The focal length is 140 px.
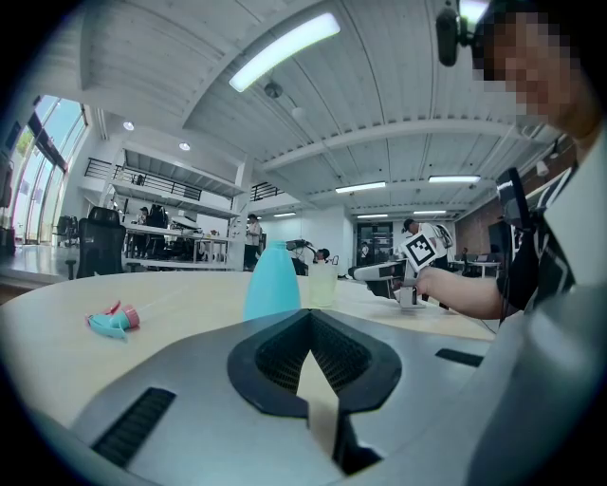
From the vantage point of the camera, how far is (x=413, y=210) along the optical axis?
4514 millimetres

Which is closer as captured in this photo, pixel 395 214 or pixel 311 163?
pixel 311 163

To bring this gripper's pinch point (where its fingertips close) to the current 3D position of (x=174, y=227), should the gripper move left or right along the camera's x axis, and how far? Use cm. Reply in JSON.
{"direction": "left", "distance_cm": 176.4}

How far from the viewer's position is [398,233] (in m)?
5.02

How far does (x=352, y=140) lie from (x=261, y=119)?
59.50 inches

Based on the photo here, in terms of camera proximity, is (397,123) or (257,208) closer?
(397,123)

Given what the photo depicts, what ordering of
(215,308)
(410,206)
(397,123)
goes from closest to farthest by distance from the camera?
1. (215,308)
2. (397,123)
3. (410,206)

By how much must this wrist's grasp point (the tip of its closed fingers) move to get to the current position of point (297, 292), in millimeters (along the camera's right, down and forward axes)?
(-20, 18, 78)

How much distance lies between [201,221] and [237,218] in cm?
519.2

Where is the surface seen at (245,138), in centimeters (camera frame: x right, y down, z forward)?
(-114.5, -193.3, 223.8)

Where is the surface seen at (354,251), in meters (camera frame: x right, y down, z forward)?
(1.950, 0.423, 5.611)

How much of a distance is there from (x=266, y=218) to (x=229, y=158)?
3871 mm

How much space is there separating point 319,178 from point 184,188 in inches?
267.47

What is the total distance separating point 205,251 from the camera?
15.432 feet

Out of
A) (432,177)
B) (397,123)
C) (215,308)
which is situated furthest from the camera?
(432,177)

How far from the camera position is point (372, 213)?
5.18m

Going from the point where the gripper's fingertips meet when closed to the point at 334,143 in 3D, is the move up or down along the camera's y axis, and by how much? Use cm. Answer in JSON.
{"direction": "up", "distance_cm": 172.6}

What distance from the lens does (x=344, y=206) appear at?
16.503 ft

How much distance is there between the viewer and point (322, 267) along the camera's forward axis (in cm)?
34.8

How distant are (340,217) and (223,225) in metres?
4.61

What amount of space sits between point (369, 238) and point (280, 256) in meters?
5.78

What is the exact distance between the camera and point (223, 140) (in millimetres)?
2215

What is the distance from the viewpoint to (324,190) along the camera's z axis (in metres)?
4.36

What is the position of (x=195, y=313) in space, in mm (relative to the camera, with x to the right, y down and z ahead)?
(-203, 135, 209)

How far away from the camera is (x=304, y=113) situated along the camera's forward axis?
58.06 inches

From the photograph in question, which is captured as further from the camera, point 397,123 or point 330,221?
point 330,221

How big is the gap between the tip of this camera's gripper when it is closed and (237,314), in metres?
0.21
